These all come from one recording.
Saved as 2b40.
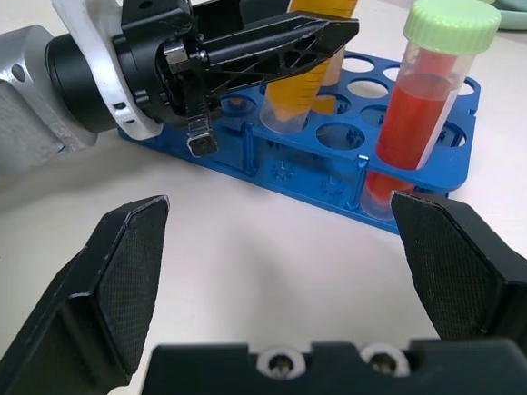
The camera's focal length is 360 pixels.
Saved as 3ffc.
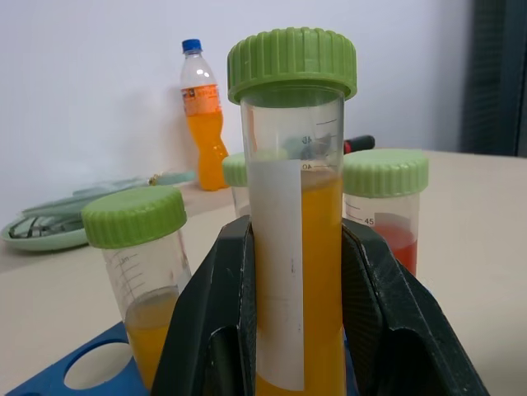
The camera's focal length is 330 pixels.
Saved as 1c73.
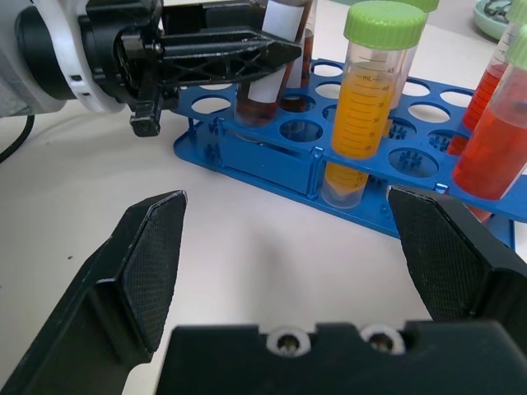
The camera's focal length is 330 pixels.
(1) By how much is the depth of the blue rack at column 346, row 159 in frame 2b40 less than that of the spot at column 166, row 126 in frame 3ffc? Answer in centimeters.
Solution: 41 cm.
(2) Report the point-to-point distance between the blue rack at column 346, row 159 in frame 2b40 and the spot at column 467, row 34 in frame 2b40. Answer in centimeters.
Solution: 8 cm.
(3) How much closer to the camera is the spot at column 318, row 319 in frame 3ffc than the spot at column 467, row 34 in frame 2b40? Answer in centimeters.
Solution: 6 cm.
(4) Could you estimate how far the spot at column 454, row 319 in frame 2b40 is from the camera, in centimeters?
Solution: 8 cm.
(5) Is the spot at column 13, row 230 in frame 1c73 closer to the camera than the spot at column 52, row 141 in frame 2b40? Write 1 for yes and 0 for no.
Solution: 0
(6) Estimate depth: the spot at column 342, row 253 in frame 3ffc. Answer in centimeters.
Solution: 8 cm.
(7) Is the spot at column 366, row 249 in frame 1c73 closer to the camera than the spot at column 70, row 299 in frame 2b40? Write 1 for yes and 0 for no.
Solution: 0
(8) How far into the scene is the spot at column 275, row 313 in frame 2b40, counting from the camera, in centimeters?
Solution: 17 cm.
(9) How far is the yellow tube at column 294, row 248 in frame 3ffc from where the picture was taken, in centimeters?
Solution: 8 cm.
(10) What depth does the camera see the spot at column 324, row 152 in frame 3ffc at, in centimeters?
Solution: 8 cm.
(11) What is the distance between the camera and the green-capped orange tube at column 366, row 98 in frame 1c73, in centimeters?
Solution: 16 cm.
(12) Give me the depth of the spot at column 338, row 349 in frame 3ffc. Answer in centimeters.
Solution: 9 cm.
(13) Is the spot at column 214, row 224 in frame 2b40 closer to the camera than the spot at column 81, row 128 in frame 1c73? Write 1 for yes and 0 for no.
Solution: 1
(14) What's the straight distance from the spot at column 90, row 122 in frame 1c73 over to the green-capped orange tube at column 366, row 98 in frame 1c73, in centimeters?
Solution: 24 cm.
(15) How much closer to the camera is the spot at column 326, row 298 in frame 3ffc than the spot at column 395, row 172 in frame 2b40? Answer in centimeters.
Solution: 10 cm.
